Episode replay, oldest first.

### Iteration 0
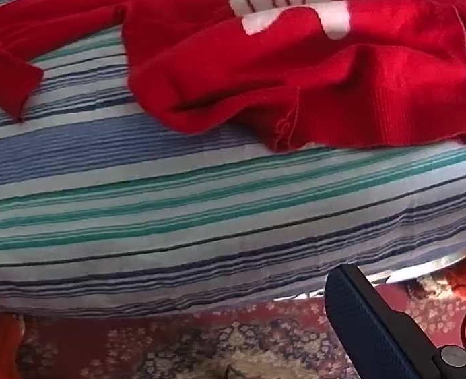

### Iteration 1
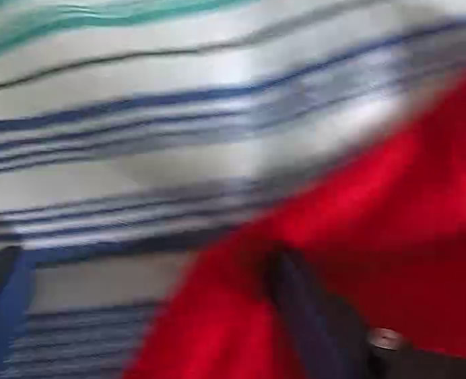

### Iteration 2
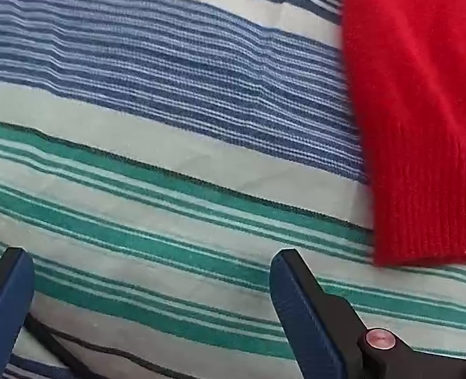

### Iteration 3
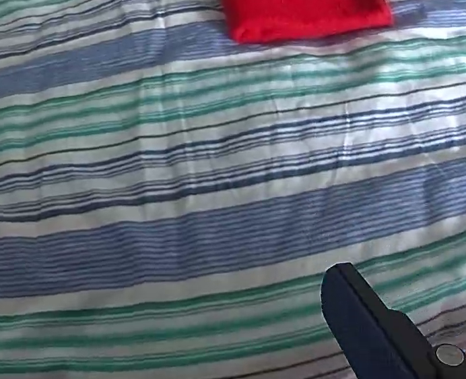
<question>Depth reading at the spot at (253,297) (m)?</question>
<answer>Approximately 0.337 m</answer>
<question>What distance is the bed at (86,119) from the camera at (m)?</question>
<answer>Approximately 0.416 m</answer>
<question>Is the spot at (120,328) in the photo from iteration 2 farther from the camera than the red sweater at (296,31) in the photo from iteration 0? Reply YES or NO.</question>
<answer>NO</answer>
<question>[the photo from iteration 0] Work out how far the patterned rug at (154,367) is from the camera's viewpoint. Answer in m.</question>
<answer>Approximately 0.681 m</answer>
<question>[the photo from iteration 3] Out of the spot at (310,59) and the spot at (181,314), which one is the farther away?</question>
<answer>The spot at (310,59)</answer>
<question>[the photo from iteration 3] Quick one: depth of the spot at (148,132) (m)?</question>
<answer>Approximately 0.409 m</answer>
